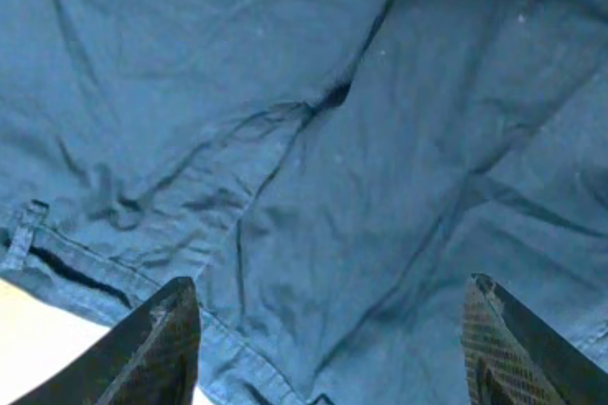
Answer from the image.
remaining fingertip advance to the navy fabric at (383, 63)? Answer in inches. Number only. 9.6
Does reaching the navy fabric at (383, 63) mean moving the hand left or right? right
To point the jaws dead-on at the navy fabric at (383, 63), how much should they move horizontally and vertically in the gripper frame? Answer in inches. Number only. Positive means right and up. 1.3, -1.3
